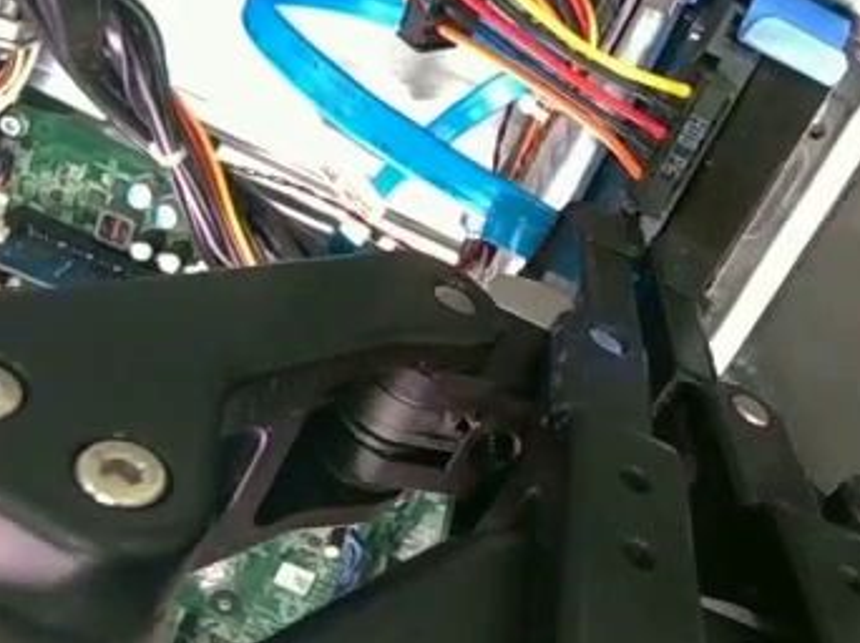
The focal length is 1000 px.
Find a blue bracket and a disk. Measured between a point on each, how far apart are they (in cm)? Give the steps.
Blue bracket: pixel (795, 18), depth ≈ 15.5 cm
Disk: pixel (770, 167), depth ≈ 16.8 cm
Gap across the image ≈ 2.1 cm
Depth gap = 16.8 - 15.5 = 1.3 cm
Distance = sqrt(gap across the image^2 + depth gap^2) = sqrt(2.1^2 + 1.3^2) = 2.5 cm
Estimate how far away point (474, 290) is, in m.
0.117
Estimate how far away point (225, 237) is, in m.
0.261
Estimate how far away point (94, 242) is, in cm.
31.8
